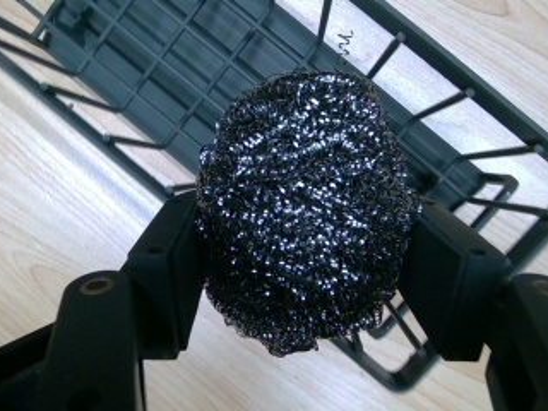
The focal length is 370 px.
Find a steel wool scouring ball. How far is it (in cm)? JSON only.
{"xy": [310, 204], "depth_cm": 7.0}
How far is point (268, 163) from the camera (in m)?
0.072
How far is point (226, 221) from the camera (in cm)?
7.4
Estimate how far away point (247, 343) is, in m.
0.228
